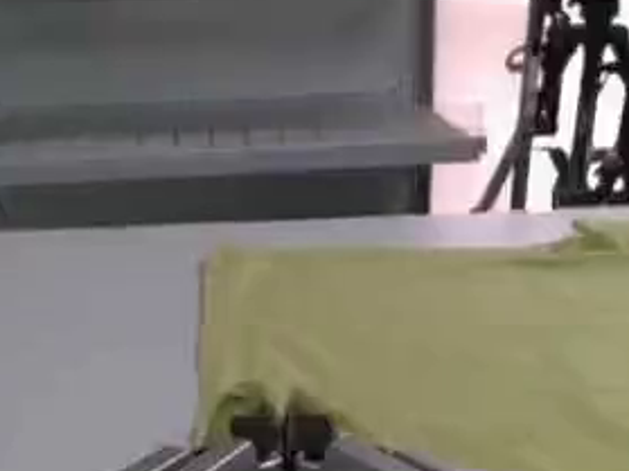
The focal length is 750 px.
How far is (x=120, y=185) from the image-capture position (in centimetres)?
141.0

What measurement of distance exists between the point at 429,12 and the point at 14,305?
117.0cm

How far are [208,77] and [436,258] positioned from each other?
0.98m

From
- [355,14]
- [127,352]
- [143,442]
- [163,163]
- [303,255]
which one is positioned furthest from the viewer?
[355,14]

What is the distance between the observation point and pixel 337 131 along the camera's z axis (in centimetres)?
123.3

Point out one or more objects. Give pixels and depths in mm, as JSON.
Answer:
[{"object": "T-shirt", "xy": [598, 339], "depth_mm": 437}]

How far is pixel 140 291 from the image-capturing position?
1.609ft

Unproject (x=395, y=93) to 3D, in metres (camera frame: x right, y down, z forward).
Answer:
(0.155, -0.279, 1.495)

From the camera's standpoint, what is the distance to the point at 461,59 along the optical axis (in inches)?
60.45

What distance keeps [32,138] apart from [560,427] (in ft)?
3.49

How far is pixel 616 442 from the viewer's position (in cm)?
34.2

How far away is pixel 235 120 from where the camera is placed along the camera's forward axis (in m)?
1.30

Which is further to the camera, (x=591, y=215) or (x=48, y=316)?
(x=591, y=215)

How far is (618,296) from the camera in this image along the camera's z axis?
48.9cm

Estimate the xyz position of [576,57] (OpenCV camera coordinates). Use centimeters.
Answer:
(45.9, -31.6, 137.5)

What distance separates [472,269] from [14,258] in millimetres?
335

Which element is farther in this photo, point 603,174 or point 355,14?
point 355,14

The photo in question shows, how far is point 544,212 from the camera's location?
646 millimetres
